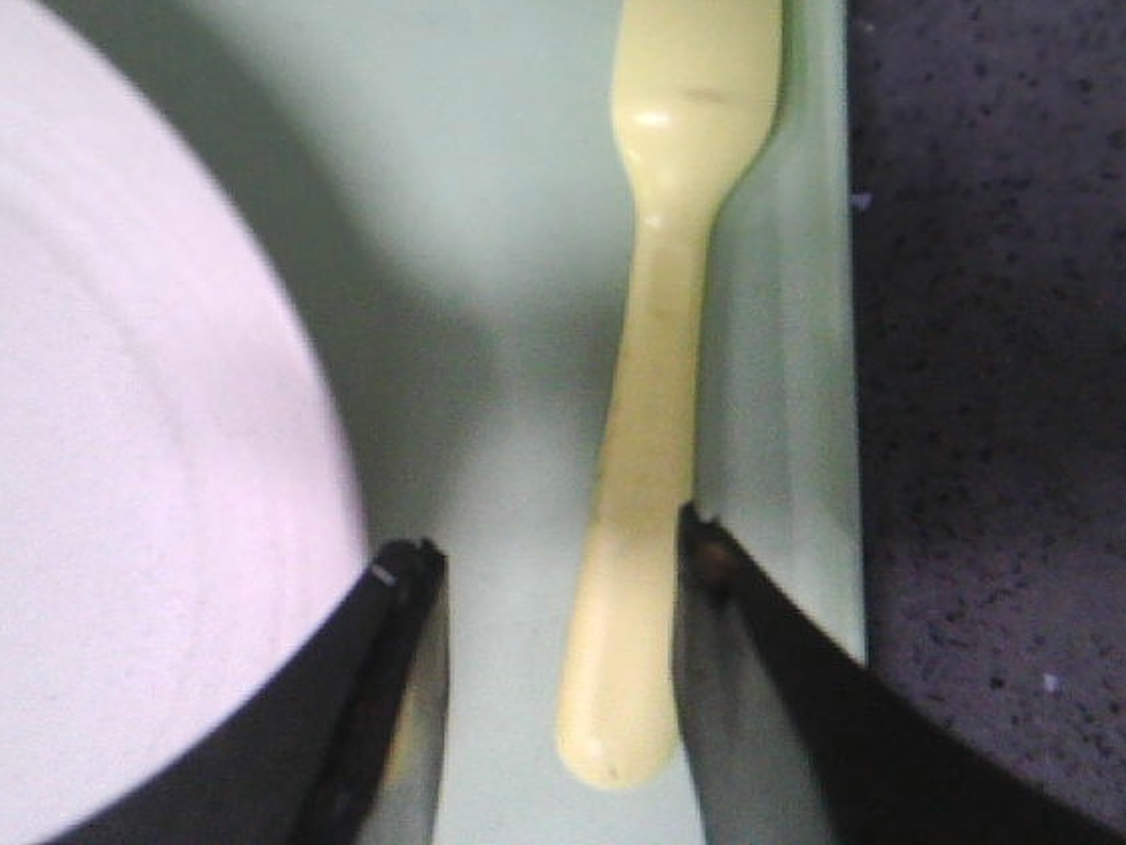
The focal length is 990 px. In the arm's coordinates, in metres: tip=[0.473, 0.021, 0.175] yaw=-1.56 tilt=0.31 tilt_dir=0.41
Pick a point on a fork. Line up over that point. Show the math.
Fork: at (696, 59)
Spot straight below the gripper: (596, 499)
Gap right in the picture ≈ 0.018 m
Gap up in the picture ≈ 0.072 m
Picture right, in the arm's axes = (cos(yaw), sin(yaw)) = (cos(-1.56), sin(-1.56)) = (0.011, -1.000)
Picture up, in the arm's axes = (-sin(yaw), cos(yaw)) = (1.000, 0.011)
Move = gap right × picture right + gap up × picture up = 0.018 × (0.011, -1.000) + 0.072 × (1.000, 0.011) = (0.072, -0.017) m
New position = tip + move = (0.473, 0.021) + (0.072, -0.017) = (0.545, 0.004) m
Distance to move = √(0.072² + (-0.017)²) = 0.074 m
Lined up before the move (within 0.02 m)? 0.074 ≥ 0.02, so no
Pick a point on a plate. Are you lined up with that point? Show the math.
Plate: at (129, 508)
Spot straight below the gripper: (596, 499)
Gap right in the picture ≈ -0.084 m
Gap up in the picture ≈ -0.001 m
Picture right, in the arm's axes = (cos(yaw), sin(yaw)) = (cos(-1.56), sin(-1.56)) = (0.011, -1.000)
Picture up, in the arm's axes = (-sin(yaw), cos(yaw)) = (1.000, 0.011)
Move = gap right × picture right + gap up × picture up = -0.084 × (0.011, -1.000) + (-0.001) × (1.000, 0.011) = (-0.002, 0.084) m
New position = tip + move = (0.473, 0.021) + (-0.002, 0.084) = (0.471, 0.105) m
Distance to move = √((-0.002)² + 0.084²) = 0.084 m
Lined up (within 0.02 m)? 0.084 ≥ 0.02, so no
